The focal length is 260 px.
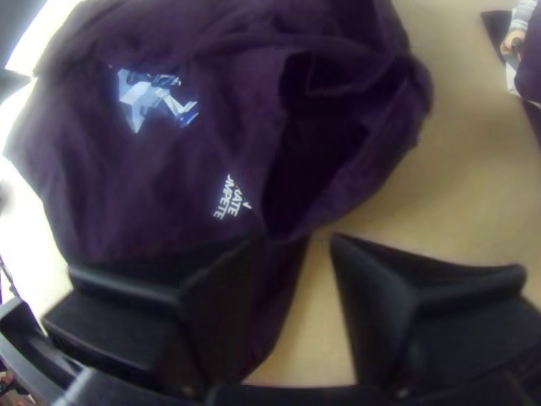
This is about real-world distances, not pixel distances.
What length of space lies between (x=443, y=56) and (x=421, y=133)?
0.316 feet

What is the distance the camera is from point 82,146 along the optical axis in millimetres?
219

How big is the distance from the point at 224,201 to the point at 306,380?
155 mm

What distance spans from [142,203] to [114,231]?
0.125 feet

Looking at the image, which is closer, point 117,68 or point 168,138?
point 168,138

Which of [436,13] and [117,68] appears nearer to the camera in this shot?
[436,13]

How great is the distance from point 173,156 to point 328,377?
212 mm

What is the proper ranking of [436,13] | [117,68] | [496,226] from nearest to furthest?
[496,226] → [436,13] → [117,68]

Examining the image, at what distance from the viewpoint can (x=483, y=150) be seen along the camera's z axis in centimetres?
16.3

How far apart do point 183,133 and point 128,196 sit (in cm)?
7.0

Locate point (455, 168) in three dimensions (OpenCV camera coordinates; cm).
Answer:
(14.8, -2.4, 16.8)

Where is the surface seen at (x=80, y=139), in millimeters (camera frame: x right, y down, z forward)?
(-214, -61, 223)

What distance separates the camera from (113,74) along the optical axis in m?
0.241

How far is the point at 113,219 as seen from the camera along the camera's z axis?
185 millimetres

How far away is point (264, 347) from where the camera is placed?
17.5 centimetres

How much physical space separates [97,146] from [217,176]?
155 mm

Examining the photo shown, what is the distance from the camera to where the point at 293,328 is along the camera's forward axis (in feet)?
0.586

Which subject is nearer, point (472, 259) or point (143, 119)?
point (472, 259)

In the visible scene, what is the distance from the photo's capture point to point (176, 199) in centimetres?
17.7

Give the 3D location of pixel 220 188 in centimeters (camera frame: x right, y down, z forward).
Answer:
(-3.4, -0.9, 17.2)

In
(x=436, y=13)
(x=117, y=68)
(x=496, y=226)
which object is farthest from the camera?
(x=117, y=68)

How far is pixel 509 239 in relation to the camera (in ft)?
0.492

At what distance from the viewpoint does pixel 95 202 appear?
7.95 inches
